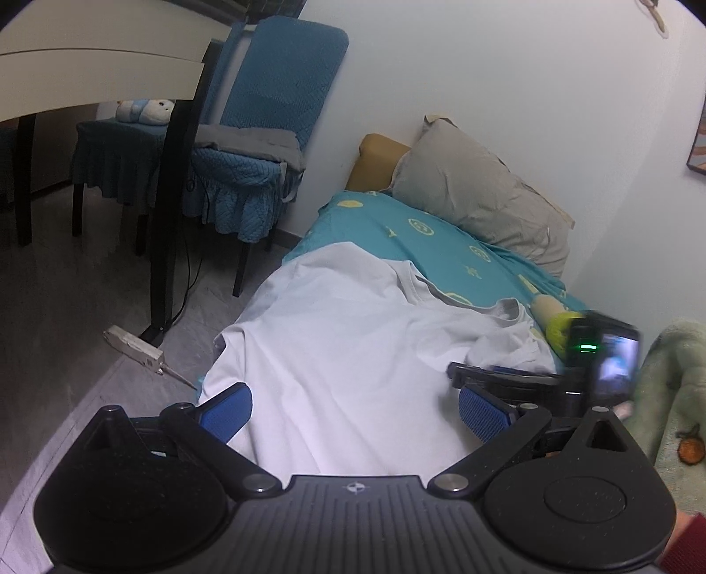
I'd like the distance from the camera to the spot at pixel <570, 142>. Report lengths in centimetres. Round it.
Maybe 99 centimetres.

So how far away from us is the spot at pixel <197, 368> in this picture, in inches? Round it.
Around 29 inches.

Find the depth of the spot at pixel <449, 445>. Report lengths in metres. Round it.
Depth: 0.28 metres.

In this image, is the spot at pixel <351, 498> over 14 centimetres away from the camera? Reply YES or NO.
NO

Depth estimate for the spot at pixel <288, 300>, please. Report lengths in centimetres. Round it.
Around 38 centimetres.

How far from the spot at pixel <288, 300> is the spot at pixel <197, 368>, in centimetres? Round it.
Looks like 49 centimetres.

